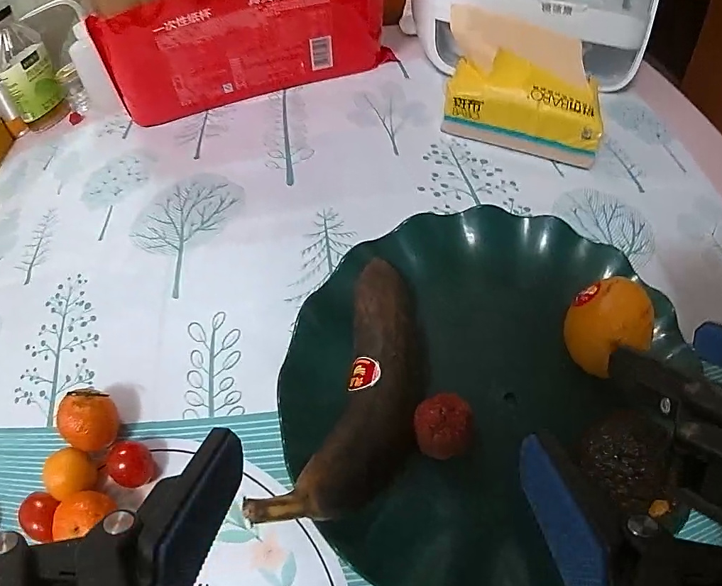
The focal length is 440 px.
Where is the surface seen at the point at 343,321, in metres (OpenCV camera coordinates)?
(-0.010, 0.016, 0.237)

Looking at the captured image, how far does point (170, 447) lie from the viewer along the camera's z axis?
221mm

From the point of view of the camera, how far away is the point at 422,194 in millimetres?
317

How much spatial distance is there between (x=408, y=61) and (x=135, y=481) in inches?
18.60

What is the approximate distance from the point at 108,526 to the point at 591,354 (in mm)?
216

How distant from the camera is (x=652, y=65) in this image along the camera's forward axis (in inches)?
74.89

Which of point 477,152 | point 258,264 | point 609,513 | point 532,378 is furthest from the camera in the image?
point 477,152

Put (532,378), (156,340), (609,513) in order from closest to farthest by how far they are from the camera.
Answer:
(609,513)
(532,378)
(156,340)

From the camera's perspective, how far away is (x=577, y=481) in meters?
0.083

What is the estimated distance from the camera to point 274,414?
9.05 inches

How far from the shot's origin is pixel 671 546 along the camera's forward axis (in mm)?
58

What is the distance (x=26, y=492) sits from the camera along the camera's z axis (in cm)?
20.2

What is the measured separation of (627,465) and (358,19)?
0.424 m

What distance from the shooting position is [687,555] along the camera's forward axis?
2.18 inches

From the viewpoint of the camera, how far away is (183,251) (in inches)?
11.87

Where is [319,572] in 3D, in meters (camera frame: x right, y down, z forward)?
(-0.022, 0.136, 0.181)

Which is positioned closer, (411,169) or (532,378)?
(532,378)

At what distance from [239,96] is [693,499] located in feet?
1.536

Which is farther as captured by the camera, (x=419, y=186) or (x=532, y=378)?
(x=419, y=186)

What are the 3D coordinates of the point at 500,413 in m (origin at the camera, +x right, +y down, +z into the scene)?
(0.073, 0.063, 0.215)

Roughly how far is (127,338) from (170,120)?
10.25 inches

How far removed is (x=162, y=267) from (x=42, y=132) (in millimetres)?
396
